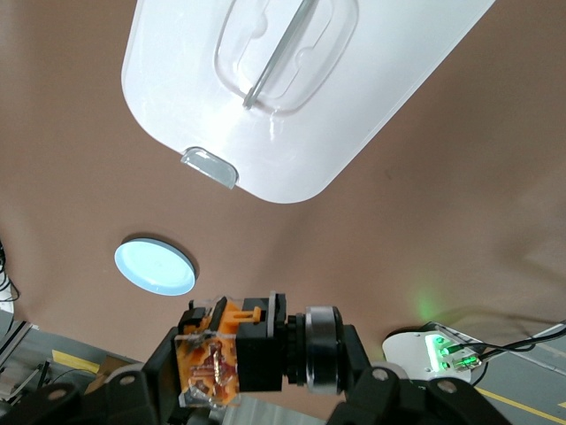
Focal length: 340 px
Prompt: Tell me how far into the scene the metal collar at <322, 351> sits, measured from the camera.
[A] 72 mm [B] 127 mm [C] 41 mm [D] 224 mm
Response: B

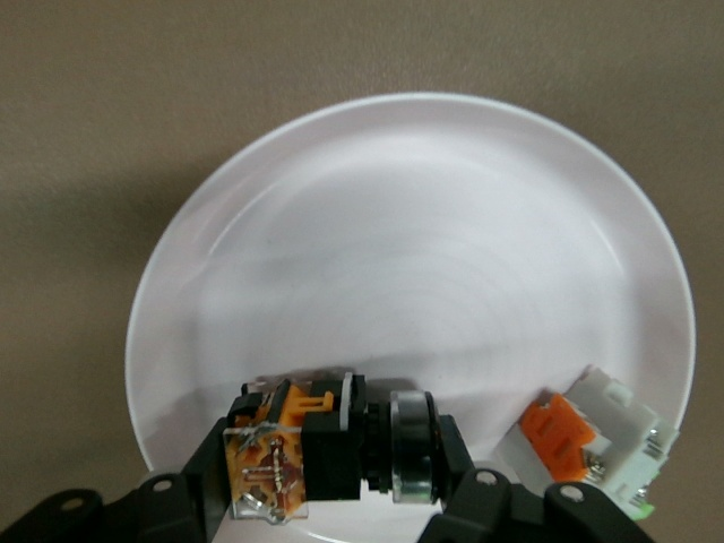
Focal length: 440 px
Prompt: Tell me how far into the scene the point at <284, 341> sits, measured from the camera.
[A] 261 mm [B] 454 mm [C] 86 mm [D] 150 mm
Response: D

